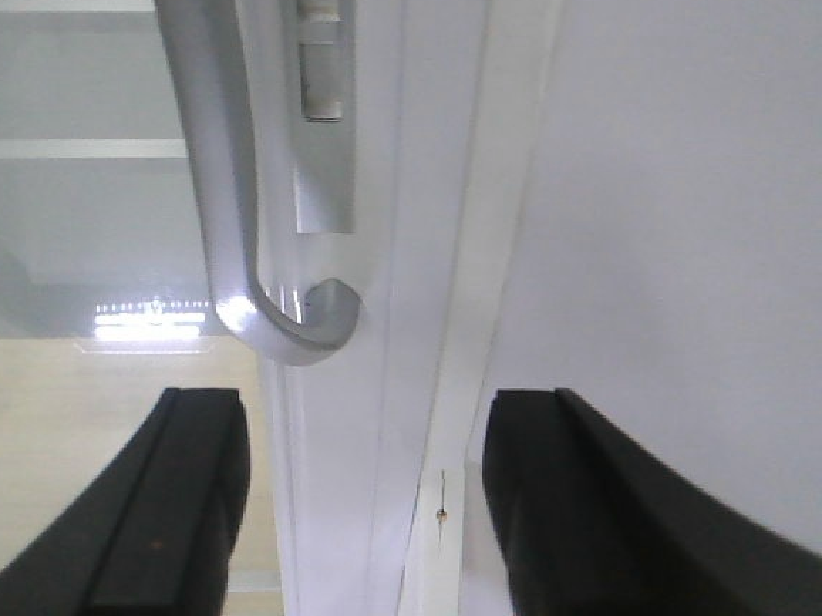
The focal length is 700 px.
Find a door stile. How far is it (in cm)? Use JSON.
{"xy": [340, 504], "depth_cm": 49.6}
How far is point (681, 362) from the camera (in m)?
0.423
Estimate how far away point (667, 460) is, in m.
0.492
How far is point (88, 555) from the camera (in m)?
0.073
